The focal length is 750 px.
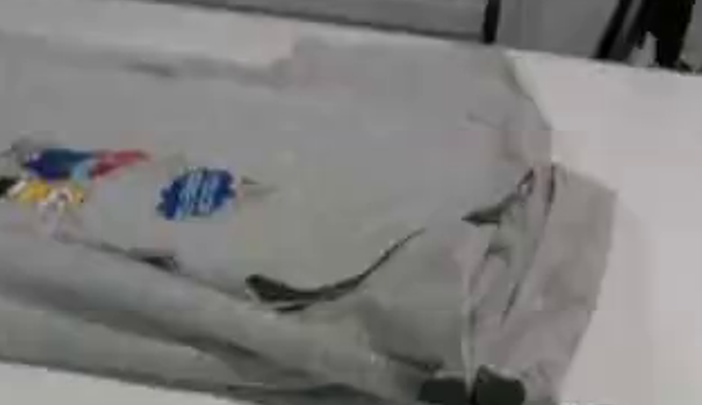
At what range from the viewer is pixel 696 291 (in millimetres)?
330

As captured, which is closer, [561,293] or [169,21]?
[561,293]

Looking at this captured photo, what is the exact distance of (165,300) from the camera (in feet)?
0.998

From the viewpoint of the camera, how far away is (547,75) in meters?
0.591

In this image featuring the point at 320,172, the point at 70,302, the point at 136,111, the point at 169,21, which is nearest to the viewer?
the point at 70,302

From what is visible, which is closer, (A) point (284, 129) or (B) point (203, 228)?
(B) point (203, 228)

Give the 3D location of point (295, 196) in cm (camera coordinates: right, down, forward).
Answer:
(-2.7, -0.3, 39.0)

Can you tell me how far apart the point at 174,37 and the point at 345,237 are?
13.94 inches

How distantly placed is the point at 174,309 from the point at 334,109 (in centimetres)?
22.1

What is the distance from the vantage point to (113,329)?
0.991 ft

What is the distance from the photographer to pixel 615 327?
0.306 metres

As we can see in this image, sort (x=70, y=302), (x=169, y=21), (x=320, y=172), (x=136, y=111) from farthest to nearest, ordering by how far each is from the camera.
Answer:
(x=169, y=21)
(x=136, y=111)
(x=320, y=172)
(x=70, y=302)

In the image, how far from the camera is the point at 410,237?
34.5 cm

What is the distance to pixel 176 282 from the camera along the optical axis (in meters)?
0.315

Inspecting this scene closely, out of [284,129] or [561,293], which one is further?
[284,129]

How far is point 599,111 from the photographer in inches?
20.58

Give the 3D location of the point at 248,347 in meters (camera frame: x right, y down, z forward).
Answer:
(-0.037, 0.054, 0.282)

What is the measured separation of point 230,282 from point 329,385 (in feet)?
0.241

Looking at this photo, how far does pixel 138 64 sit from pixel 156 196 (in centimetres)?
20.0

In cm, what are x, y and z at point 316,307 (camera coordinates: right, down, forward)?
(-1.3, 4.3, 30.6)

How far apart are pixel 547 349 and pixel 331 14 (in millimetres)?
855

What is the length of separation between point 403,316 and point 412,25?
81.8cm

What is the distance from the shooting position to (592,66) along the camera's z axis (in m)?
0.618
